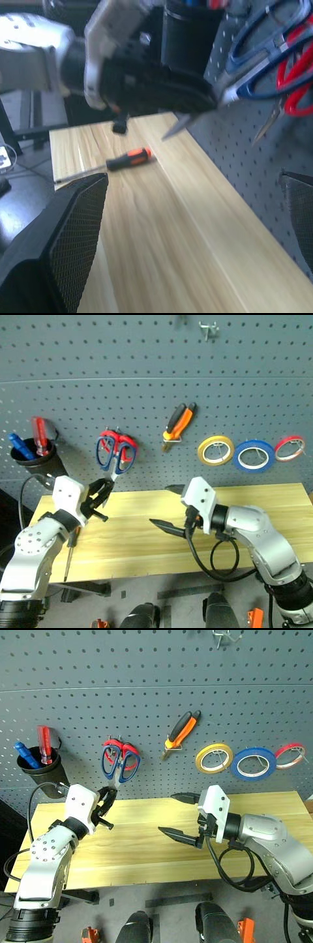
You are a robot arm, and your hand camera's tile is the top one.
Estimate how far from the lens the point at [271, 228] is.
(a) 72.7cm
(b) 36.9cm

(b) 36.9cm

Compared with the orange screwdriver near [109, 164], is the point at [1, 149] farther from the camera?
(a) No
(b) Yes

(b) Yes

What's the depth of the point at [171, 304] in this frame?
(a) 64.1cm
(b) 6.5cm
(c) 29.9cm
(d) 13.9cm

(c) 29.9cm

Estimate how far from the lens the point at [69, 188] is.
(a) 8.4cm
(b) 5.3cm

(a) 8.4cm

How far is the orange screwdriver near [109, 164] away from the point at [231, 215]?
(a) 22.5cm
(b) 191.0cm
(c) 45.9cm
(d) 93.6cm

(a) 22.5cm

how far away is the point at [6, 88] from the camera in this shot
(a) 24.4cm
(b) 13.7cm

(a) 24.4cm

